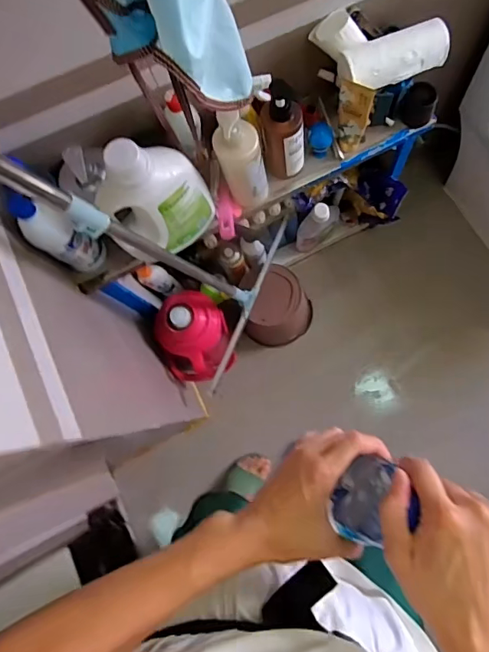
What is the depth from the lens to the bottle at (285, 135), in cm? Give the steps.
Edges: (278, 79), (287, 179)
Real size parallel to the image plane ≈ 17.0 cm
Apparent size = √((287 − 278)² + (179 − 79)²) = 100 px
Focal length ≈ 480 px
Depth = focal length × real size / apparent size = 480 × 17.0 / 100 = 81.6 cm
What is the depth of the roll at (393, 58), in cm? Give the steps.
Edges: (338, 77), (450, 39)
Real size parallel to the image plane ≈ 19.4 cm
Apparent size = √((450 − 338)² + (77 − 39)²) = 118 px
Depth = focal length × real size / apparent size = 480 × 19.4 / 118 = 78.9 cm
